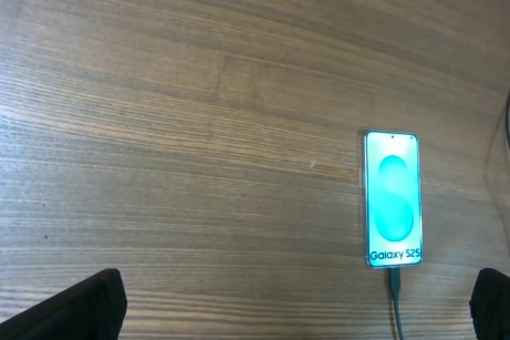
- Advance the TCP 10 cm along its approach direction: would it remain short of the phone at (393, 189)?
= yes
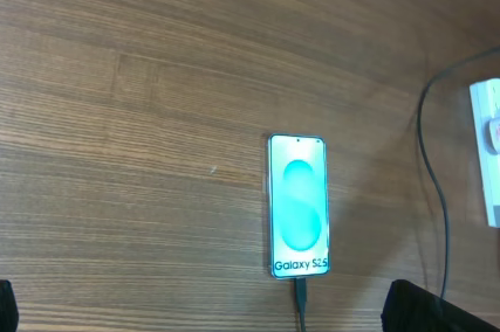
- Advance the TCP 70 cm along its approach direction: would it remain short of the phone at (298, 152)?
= no
